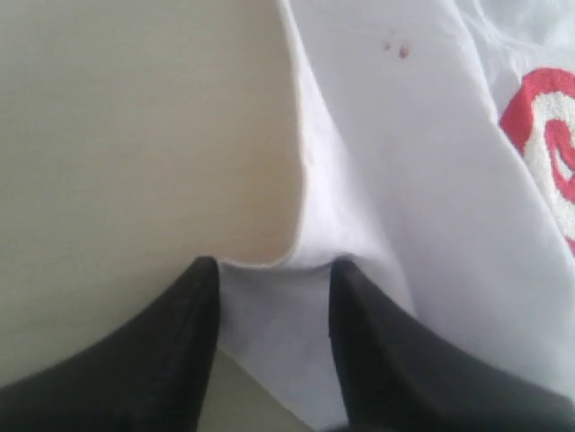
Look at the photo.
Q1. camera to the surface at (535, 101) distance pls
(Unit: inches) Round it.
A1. about 8 inches

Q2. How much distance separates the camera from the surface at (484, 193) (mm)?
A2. about 149 millimeters

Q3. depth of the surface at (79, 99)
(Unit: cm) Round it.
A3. about 13 centimeters

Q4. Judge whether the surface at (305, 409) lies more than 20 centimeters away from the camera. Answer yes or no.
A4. no

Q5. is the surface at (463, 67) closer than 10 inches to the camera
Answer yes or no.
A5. yes

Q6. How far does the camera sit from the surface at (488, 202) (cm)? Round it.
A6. about 15 centimeters

